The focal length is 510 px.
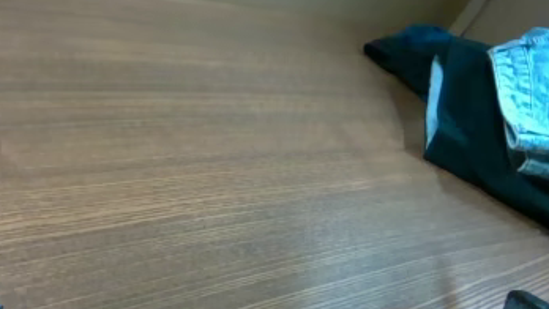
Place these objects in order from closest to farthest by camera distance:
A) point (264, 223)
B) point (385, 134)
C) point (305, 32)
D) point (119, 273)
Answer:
point (119, 273), point (264, 223), point (385, 134), point (305, 32)

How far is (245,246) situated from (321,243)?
0.218ft

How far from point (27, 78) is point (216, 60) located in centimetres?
21.5

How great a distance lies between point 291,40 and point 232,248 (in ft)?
1.388

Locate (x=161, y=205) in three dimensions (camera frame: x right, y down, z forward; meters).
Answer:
(-0.080, 0.036, 0.363)

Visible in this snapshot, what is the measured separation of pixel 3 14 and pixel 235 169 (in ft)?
0.892

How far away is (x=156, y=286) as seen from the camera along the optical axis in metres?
0.310

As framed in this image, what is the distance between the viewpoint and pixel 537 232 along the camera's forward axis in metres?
0.554

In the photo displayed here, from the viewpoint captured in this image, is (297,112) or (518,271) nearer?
(518,271)

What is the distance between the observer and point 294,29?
0.754 m

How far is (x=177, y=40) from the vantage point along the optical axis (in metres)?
0.576

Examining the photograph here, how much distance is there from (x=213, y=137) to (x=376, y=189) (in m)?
0.164

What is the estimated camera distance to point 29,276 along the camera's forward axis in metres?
0.280

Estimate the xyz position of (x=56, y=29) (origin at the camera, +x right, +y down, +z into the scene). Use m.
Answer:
(-0.215, -0.123, 0.490)

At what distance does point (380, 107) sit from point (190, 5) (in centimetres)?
28.3

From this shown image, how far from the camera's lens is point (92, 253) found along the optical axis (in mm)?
309

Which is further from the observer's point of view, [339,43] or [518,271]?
[339,43]

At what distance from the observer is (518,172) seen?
0.562 metres

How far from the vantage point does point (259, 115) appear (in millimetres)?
515

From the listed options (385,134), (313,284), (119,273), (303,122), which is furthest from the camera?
(385,134)

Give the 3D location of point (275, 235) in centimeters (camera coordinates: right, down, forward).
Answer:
(0.0, 6.1, 38.7)

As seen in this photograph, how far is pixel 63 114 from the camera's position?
0.397 meters

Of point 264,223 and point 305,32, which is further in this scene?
point 305,32
